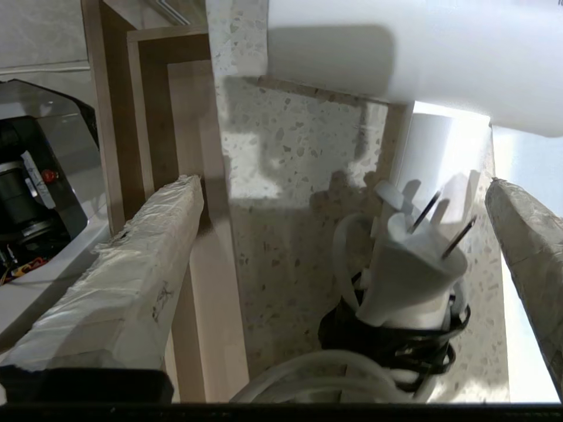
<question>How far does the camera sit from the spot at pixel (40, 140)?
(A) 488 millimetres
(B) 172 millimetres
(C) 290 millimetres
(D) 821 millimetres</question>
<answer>(D)</answer>
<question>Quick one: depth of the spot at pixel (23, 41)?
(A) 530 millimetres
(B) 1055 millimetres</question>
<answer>(B)</answer>
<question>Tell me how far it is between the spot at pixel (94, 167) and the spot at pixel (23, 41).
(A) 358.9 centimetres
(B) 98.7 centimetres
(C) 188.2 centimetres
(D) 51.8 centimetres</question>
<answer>(D)</answer>
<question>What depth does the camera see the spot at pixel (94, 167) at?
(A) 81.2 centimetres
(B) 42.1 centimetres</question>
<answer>(A)</answer>
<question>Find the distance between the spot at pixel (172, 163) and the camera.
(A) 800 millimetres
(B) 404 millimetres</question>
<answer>(A)</answer>
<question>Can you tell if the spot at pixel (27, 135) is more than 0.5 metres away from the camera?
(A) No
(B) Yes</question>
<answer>(B)</answer>
